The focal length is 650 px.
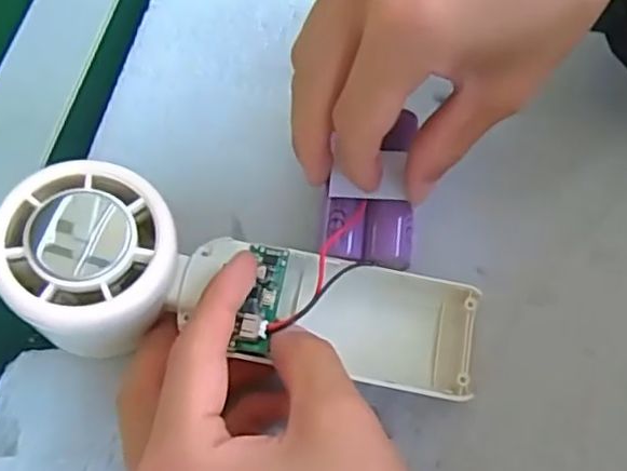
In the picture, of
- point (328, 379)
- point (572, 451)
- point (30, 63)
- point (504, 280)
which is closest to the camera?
point (328, 379)

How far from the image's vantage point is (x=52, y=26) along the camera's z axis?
317 millimetres

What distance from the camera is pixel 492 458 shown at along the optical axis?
9.15 inches

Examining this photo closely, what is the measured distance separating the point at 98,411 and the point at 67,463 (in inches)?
0.80

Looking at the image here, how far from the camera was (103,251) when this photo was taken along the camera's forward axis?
0.21 m

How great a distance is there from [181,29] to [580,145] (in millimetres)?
185

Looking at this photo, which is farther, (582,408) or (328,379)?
(582,408)

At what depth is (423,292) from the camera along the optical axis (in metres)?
0.24

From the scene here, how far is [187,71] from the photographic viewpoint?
296 mm

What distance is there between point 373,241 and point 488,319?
5.4 centimetres

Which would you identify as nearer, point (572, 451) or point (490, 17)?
point (490, 17)

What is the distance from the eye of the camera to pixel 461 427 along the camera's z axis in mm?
237

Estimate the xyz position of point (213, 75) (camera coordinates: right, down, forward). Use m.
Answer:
(-0.045, -0.072, 0.295)

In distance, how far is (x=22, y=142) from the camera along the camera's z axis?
301 millimetres

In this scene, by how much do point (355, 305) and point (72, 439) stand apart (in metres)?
0.11

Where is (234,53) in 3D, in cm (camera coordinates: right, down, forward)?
(-3.6, -8.3, 29.9)

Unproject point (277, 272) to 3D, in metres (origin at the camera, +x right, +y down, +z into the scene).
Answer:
(-0.013, 0.013, 0.236)

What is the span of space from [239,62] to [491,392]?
17.9 centimetres

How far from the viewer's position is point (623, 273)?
0.814 ft

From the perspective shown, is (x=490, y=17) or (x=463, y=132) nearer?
(x=490, y=17)

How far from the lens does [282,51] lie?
30.1cm

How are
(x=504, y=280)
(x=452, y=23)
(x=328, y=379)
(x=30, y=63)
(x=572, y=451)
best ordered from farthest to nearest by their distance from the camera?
1. (x=30, y=63)
2. (x=504, y=280)
3. (x=572, y=451)
4. (x=328, y=379)
5. (x=452, y=23)

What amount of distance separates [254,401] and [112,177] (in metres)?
0.09
